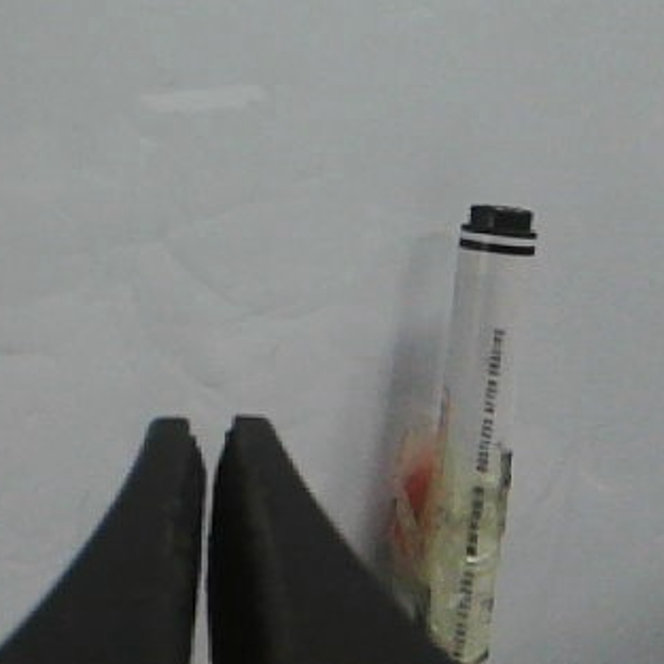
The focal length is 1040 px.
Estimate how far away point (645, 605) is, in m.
0.279
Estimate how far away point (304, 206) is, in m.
0.210
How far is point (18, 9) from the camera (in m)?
0.176
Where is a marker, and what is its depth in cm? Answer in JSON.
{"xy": [497, 242], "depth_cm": 20.9}
